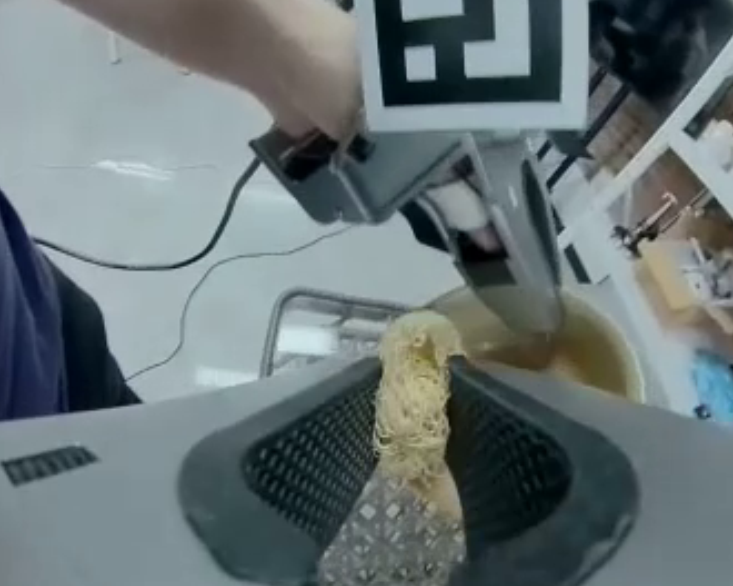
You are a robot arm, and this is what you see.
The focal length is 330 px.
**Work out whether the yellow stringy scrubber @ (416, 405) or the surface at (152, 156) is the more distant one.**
The surface at (152, 156)

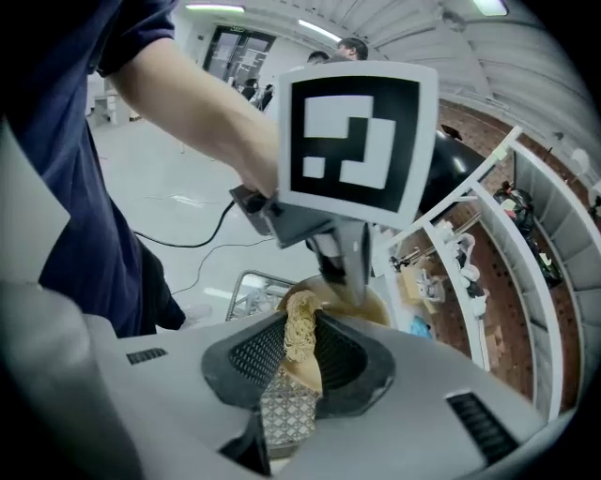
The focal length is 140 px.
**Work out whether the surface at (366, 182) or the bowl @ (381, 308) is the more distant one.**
The bowl @ (381, 308)

